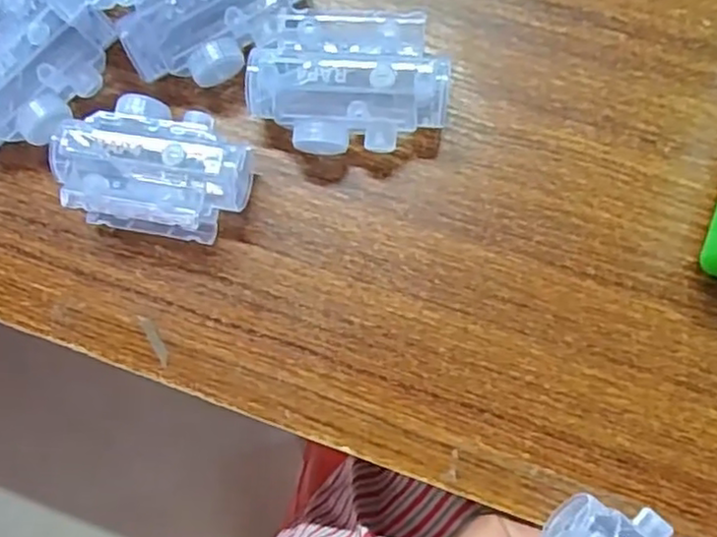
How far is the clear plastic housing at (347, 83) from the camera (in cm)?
24.0
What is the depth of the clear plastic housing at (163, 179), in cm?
24.6
